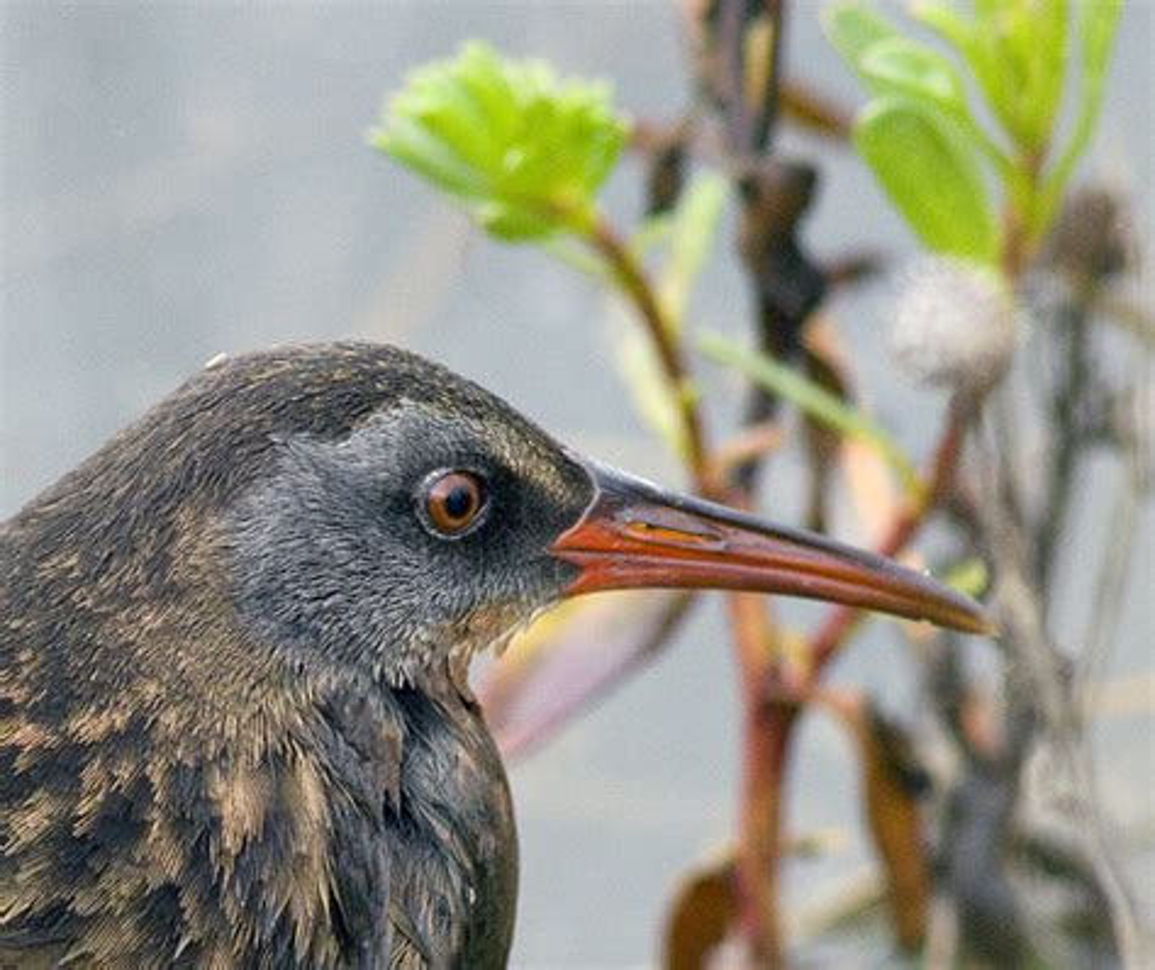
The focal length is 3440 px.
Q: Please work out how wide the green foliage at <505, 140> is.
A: 21 millimetres
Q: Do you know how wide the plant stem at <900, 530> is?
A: 3 millimetres
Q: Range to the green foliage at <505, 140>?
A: 323 millimetres
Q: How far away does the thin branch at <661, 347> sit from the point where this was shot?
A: 353 millimetres
